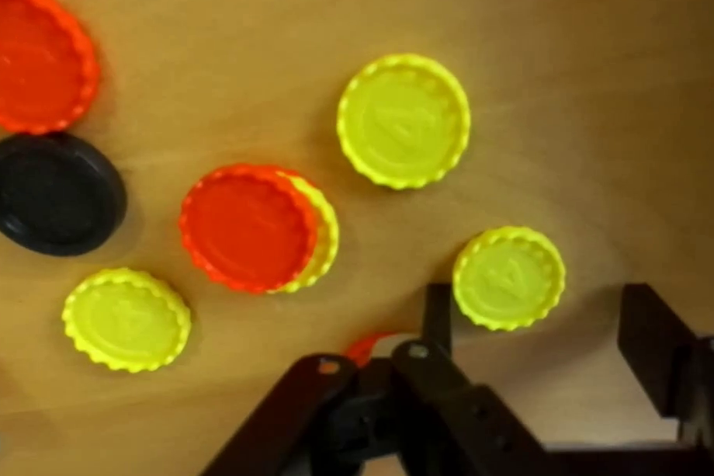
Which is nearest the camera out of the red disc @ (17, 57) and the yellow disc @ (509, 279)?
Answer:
The red disc is closest.
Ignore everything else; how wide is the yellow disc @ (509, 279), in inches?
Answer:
Somewhere near 1.3 in.
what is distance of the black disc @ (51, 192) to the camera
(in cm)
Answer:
Its depth is about 13.7 cm.
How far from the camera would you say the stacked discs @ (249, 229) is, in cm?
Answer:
Depth: 13.7 cm.
